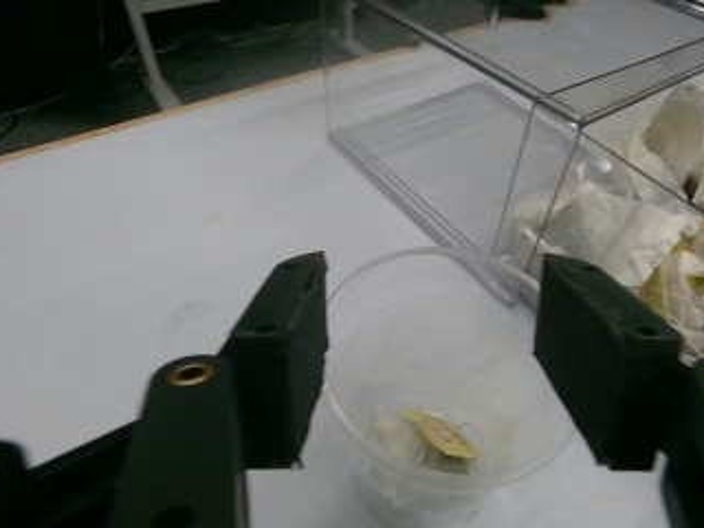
closer one? point (608, 243) / the yellow tag at (432, 434)
Answer in a sentence.
Between point (608, 243) and the yellow tag at (432, 434), the one closer to the camera is the yellow tag at (432, 434).
closer one? point (273, 410) / the box at (535, 122)
Answer in a sentence.
Between point (273, 410) and the box at (535, 122), the one closer to the camera is point (273, 410).
closer one? point (115, 194) / point (427, 449)
Answer in a sentence.
Between point (115, 194) and point (427, 449), the one closer to the camera is point (427, 449).
closer one? point (575, 49) / point (452, 170)
Answer in a sentence.
Between point (575, 49) and point (452, 170), the one closer to the camera is point (452, 170).
Estimate the distance from the camera to point (421, 86). [millimetres] No need to be exact. Answer in a sentence.
The distance from the camera to point (421, 86) is 232 millimeters.
